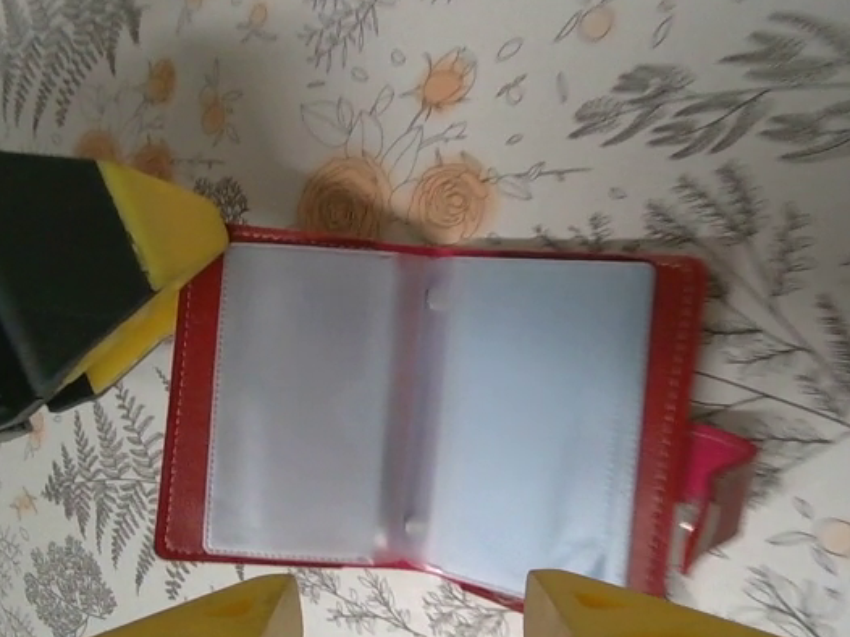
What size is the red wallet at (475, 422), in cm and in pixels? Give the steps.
Actual span ≈ 15.8 cm
Opposite edges: (171, 403), (743, 440)
Apparent span = √((743 − 171)² + (440 − 403)²) = 573 px
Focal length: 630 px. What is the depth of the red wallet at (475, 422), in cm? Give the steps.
Distance from the camera = focal length × actual span ÷ apparent span = 630 × 15.8 ÷ 573 = 17.4 cm
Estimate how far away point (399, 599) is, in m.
0.21
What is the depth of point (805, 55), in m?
0.15
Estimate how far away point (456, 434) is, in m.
0.19
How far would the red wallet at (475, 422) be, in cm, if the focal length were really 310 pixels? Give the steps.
Distance from the camera = focal length × actual span ÷ apparent span = 310 × 15.8 ÷ 573 = 8.5 cm
